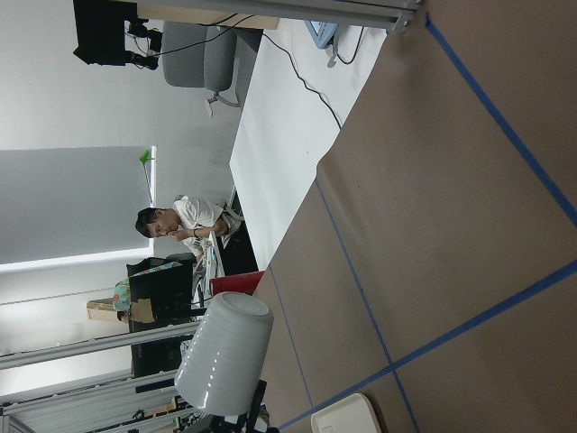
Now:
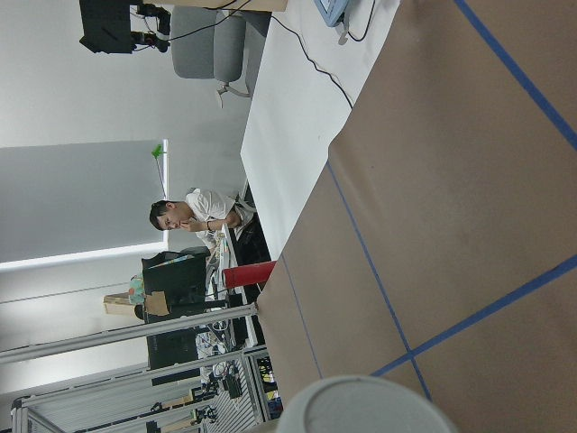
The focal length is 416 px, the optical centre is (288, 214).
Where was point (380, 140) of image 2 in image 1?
[367, 161]
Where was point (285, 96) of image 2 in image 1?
[275, 111]
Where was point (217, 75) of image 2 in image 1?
[207, 84]
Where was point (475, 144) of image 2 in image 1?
[454, 172]
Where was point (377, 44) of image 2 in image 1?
[364, 69]
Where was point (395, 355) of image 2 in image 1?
[378, 368]
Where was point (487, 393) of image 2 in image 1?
[463, 405]
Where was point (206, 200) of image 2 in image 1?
[194, 208]
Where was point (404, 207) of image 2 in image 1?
[388, 226]
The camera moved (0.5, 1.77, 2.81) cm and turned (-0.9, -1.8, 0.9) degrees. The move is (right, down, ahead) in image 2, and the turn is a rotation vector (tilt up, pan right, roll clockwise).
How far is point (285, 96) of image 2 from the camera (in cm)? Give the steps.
Same point in image 1: (275, 111)
Lens distortion: small
Without the rotation = (275, 111) rotated by (0.9, 1.8, -0.9) degrees = (286, 104)
Parallax in y = 104 - 96 = 8 px, too small to triangulate
Estimated depth ~ 128.9 cm
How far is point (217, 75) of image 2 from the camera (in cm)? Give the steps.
Same point in image 1: (207, 84)
Lens distortion: small
Without the rotation = (207, 84) rotated by (0.9, 1.8, -0.9) degrees = (218, 79)
Parallax in y = 79 - 75 = 4 px, too small to triangulate
Estimated depth ~ 259.7 cm
